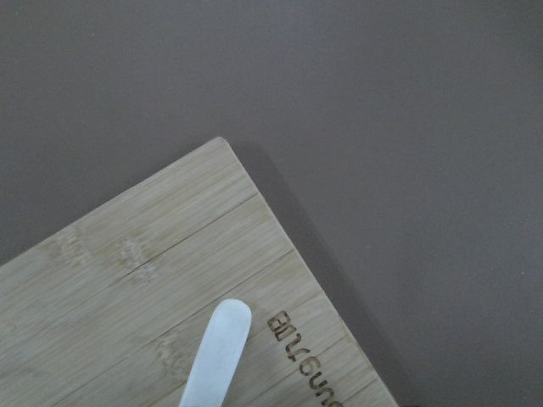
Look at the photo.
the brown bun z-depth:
Brown bun not found.
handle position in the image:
x=216, y=357
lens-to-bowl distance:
Not found.
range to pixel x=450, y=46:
8 inches.
